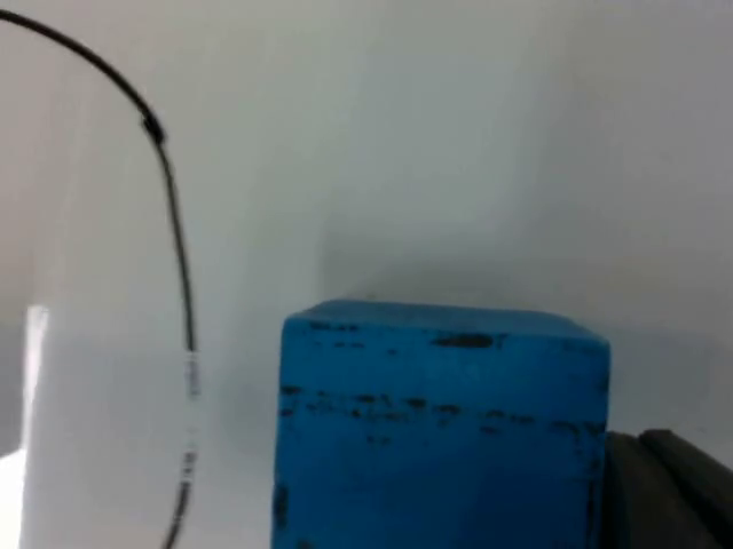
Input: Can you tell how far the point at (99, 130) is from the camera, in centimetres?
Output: Looks like 16.4 cm.
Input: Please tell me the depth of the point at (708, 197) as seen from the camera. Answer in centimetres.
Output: The depth is 14.8 cm.
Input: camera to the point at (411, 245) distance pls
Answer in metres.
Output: Close to 0.156 m.
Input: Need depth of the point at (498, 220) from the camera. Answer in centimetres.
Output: Around 15.3 cm.
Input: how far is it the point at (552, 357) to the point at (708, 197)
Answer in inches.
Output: About 2.8 in apart.
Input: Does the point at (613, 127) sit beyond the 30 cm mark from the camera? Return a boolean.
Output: false
